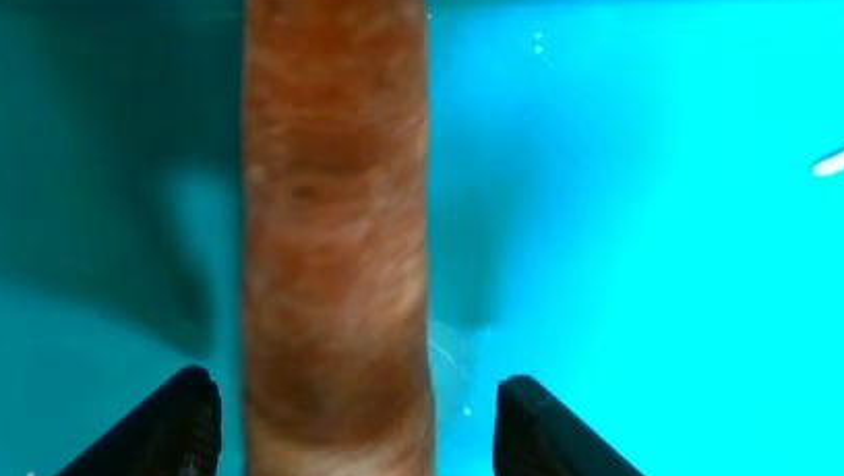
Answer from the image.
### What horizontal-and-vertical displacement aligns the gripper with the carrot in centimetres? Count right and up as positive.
(-0.2, 1.4)

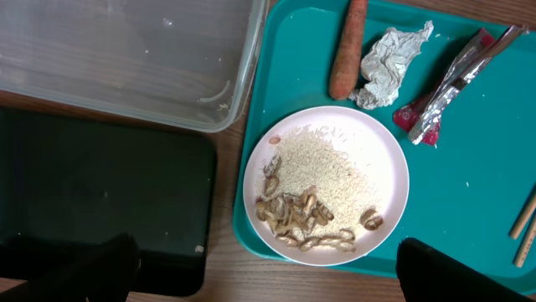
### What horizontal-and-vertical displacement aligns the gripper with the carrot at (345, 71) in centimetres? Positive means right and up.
(7.8, 2.4)

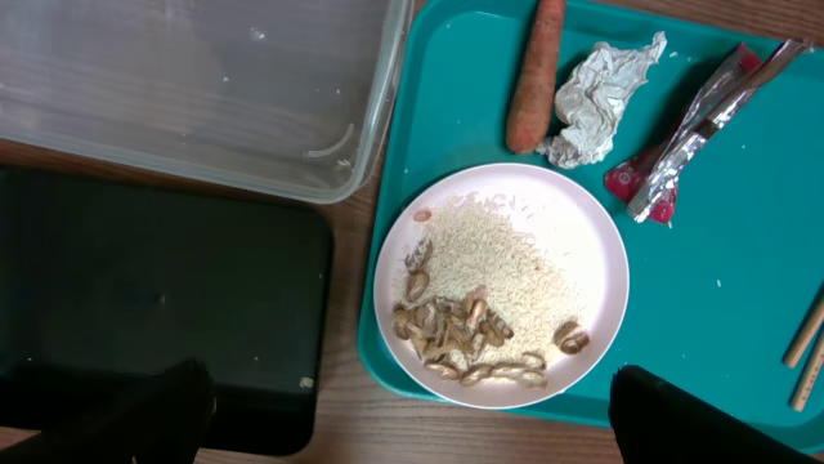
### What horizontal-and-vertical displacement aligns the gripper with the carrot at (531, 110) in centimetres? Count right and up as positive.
(7.8, 2.4)

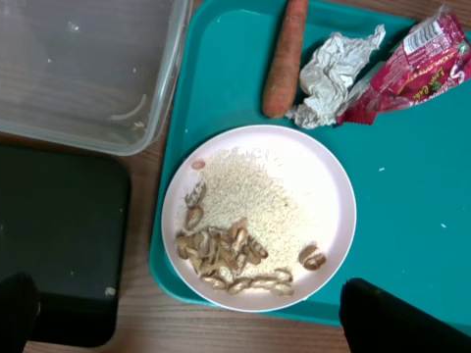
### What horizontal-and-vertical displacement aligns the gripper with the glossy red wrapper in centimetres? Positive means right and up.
(21.3, 4.2)

